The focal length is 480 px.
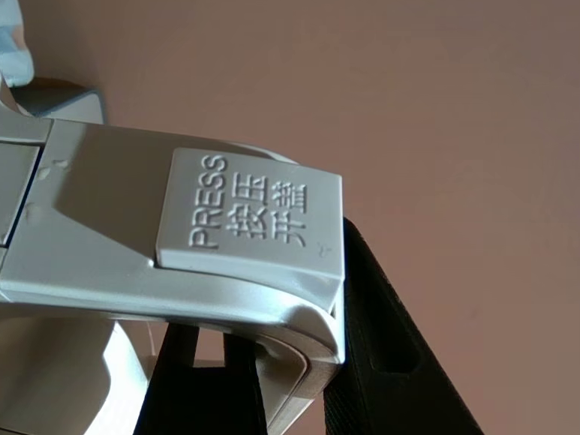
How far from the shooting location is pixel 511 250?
1.314 ft

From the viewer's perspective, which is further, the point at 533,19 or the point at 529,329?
the point at 529,329

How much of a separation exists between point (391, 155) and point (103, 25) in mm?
244

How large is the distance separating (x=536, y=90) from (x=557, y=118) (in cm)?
2.6

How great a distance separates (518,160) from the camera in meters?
0.367

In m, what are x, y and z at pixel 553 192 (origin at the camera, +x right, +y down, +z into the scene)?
(0.191, -0.018, 0.373)

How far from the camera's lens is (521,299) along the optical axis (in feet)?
1.375

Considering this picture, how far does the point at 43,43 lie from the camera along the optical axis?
384 mm

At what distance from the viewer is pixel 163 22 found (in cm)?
36.1

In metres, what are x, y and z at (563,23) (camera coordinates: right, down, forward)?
(0.169, -0.120, 0.322)

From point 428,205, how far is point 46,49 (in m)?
0.334

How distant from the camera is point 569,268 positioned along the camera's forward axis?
1.308 ft

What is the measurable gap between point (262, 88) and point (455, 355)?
29.8cm

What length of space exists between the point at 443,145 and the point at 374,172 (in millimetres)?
53

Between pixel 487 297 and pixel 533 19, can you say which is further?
pixel 487 297

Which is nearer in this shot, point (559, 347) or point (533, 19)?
point (533, 19)

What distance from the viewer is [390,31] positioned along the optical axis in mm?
340

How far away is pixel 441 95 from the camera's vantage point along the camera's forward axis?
0.355 m

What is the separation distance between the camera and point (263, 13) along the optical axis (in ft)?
1.139

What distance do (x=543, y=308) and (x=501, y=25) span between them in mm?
231

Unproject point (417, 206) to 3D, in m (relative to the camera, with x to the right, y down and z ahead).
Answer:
(0.100, -0.008, 0.397)
